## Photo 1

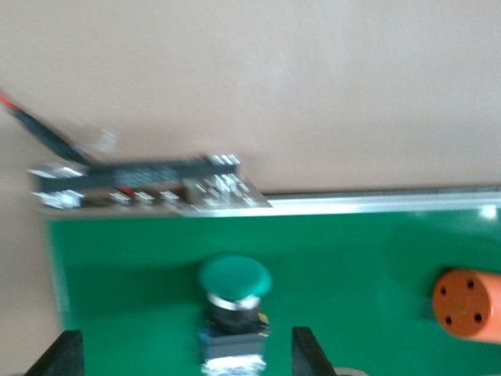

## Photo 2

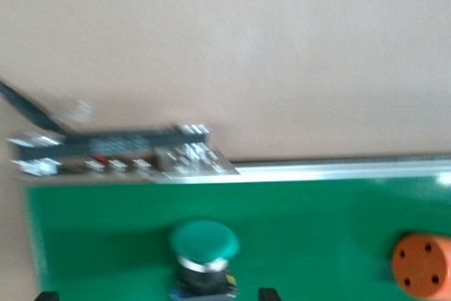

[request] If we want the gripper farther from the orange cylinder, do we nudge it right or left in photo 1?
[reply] left
